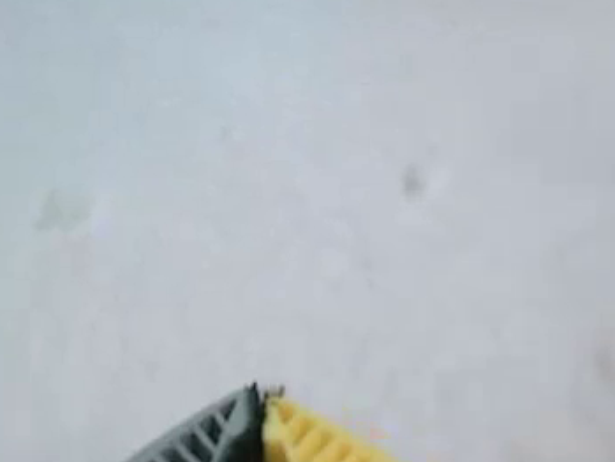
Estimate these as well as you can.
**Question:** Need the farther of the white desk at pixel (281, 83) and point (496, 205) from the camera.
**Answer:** the white desk at pixel (281, 83)

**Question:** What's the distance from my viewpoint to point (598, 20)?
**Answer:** 36.3 cm

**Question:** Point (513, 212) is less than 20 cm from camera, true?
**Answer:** nope

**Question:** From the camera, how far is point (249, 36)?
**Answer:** 40.4 cm

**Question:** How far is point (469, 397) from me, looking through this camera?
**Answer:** 23.3 cm

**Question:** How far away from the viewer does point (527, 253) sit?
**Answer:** 26.8 cm

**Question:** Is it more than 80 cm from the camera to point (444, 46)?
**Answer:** nope

